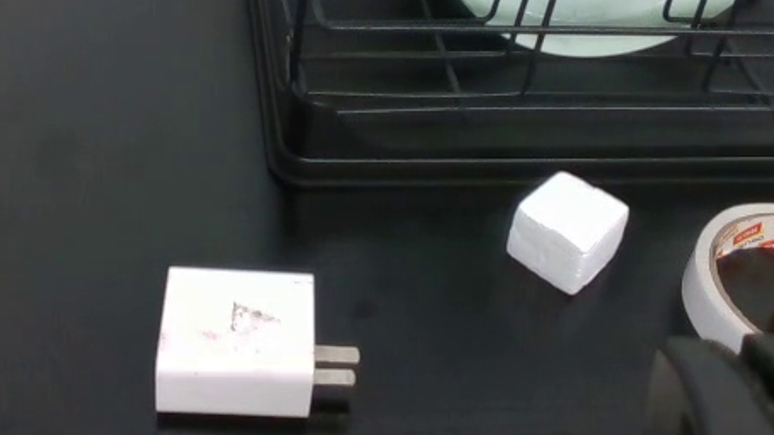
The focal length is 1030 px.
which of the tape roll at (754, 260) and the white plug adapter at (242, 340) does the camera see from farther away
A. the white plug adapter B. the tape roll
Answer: B. the tape roll
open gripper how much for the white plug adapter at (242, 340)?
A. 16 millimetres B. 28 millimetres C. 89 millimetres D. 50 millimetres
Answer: D. 50 millimetres
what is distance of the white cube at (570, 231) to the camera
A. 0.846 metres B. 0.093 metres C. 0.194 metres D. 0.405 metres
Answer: D. 0.405 metres
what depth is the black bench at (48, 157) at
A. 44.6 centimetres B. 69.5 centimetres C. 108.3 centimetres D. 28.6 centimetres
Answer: A. 44.6 centimetres
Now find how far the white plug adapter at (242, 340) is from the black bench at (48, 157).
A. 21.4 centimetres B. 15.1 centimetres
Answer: B. 15.1 centimetres
